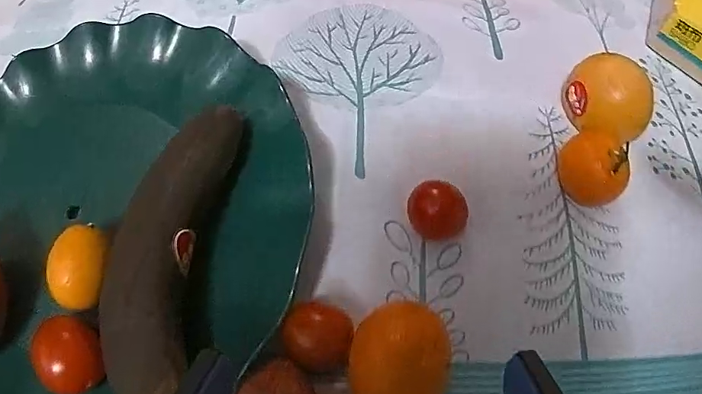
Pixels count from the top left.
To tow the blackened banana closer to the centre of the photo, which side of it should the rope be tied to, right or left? right
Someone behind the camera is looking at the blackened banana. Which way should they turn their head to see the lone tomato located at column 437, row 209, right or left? right
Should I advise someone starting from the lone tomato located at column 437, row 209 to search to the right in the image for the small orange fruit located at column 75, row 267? no
